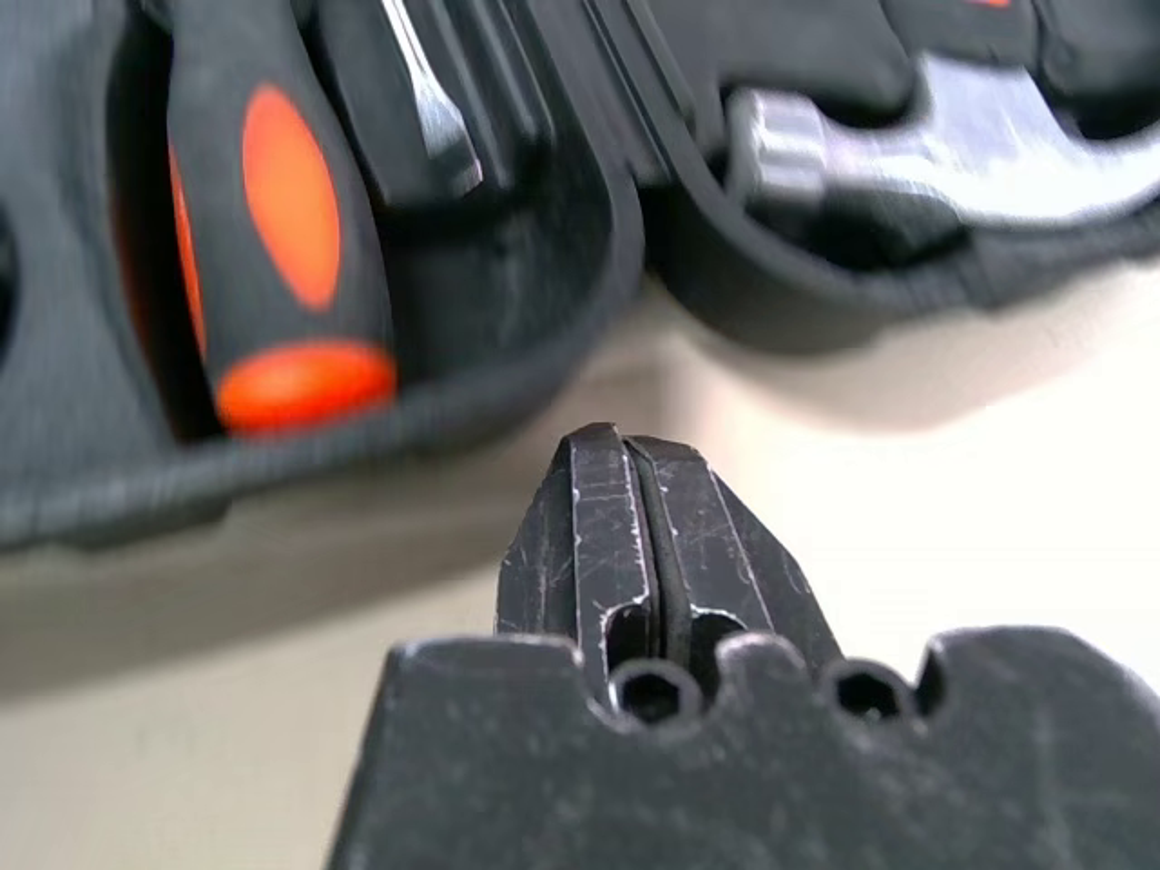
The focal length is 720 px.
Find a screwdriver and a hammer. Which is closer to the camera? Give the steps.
Screwdriver: at (283, 272), depth ≈ 9.0 cm
Hammer: at (948, 153), depth ≈ 11.7 cm
Comparison: 9.0 < 11.7
Answer: screwdriver
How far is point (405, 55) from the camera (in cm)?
10.9
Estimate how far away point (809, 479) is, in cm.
11.7
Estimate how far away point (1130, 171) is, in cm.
12.5
